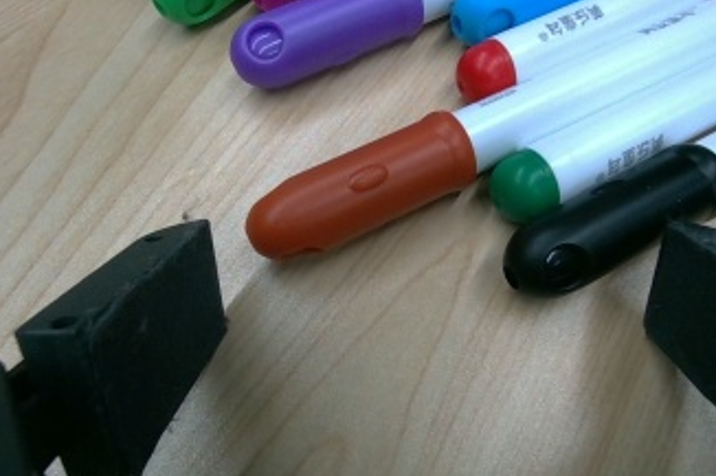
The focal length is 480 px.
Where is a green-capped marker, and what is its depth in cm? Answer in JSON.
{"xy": [523, 185], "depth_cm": 9.5}
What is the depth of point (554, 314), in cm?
9.8
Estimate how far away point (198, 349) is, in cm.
7.7
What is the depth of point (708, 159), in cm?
9.3
